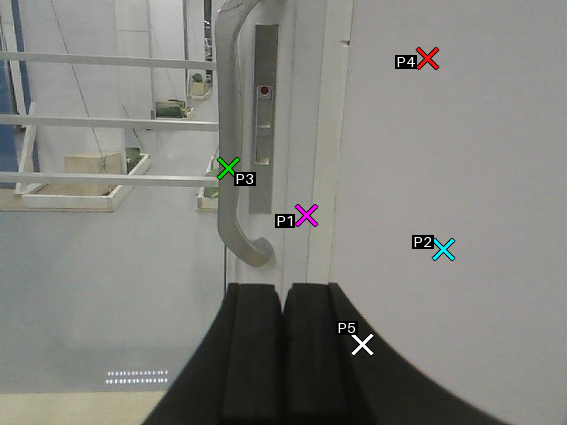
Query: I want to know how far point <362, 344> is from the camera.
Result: 0.087 m
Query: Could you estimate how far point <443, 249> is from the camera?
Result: 0.581 m
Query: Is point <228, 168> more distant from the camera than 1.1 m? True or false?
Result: False
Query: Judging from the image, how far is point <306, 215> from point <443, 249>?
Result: 0.193 m
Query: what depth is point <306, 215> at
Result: 0.535 m
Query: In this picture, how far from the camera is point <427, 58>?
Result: 0.503 m
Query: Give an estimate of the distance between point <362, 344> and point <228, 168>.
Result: 0.387 m
